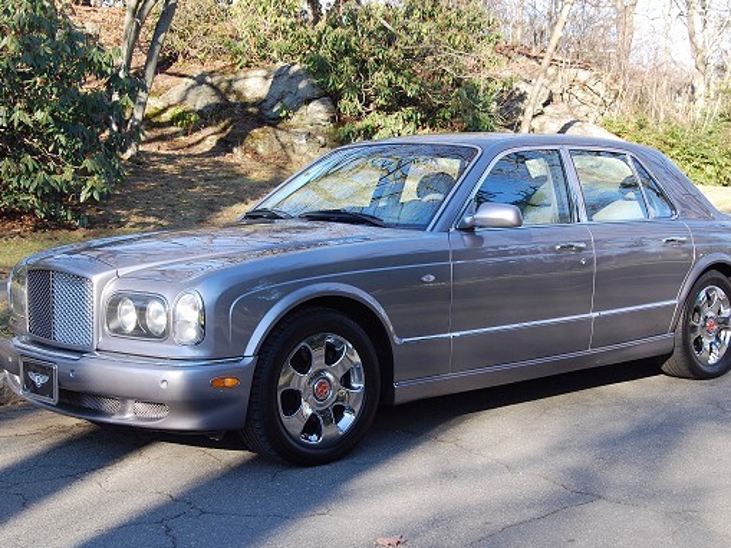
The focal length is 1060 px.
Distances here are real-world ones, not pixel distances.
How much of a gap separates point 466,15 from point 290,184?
15518 millimetres

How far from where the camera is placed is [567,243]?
623 centimetres

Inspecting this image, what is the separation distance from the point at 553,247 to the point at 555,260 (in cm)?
8

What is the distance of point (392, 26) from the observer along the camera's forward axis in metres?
20.9

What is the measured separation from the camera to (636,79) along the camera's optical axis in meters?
30.4

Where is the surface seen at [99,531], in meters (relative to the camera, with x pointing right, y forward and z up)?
(-1.08, 4.32, -1.04)

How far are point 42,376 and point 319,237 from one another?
5.03 ft

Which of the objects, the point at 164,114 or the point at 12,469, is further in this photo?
the point at 164,114

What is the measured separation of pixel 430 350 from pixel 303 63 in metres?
16.6

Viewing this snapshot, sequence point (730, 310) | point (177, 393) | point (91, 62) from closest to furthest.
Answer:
point (177, 393) → point (730, 310) → point (91, 62)

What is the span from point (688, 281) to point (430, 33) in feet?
48.4

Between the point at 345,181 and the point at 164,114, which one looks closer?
the point at 345,181

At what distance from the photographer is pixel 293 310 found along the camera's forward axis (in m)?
5.12

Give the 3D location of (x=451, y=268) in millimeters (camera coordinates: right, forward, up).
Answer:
(460, 5639, 27)

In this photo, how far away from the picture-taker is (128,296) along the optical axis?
494 centimetres

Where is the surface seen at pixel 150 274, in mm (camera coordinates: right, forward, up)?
(-1002, 4957, -3)

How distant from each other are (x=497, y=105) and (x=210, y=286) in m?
19.9

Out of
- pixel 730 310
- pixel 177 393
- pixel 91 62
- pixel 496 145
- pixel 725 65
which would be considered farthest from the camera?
pixel 725 65

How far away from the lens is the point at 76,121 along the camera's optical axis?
13505mm

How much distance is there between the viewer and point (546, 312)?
611cm

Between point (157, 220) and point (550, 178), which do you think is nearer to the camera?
point (550, 178)

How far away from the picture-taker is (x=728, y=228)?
294 inches

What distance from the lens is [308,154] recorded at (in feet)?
67.8
